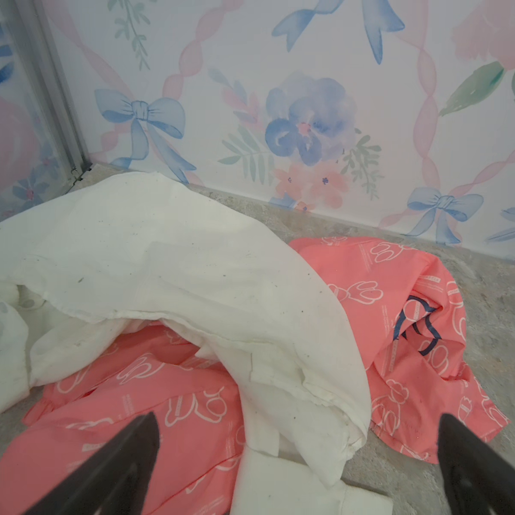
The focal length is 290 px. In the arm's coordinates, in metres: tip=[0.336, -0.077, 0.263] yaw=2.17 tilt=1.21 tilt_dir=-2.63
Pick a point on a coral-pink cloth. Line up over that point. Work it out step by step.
Coral-pink cloth: pixel (394, 286)
Where the gripper would land: (237, 500)
Error right in the picture ≈ 0.150 m
Error up in the picture ≈ 0.179 m
Picture right, in the arm's axes = (cos(yaw), sin(yaw)) = (cos(2.17), sin(2.17)) = (-0.564, 0.826)
Picture up, in the arm's axes = (-sin(yaw), cos(yaw)) = (-0.826, -0.564)
Move = error right × picture right + error up × picture up = 0.150 × (-0.564, 0.826) + 0.179 × (-0.826, -0.564) = (-0.232, 0.023) m
New position = tip + move = (0.336, -0.077) + (-0.232, 0.023) = (0.104, -0.054) m
Distance to move = √((-0.232)² + 0.023²) = 0.233 m
Lined up before the move (within 0.02 m)? 0.233 ≥ 0.02, so no
